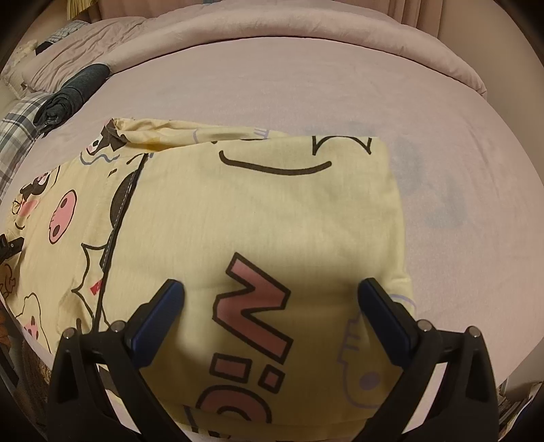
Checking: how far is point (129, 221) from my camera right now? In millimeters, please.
118mm
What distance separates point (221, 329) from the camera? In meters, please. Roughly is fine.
0.09m
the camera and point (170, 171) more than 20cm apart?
no
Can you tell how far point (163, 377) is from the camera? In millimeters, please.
78mm
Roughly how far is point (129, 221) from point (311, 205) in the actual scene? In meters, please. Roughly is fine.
0.12m
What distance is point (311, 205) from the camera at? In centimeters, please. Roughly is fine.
12cm
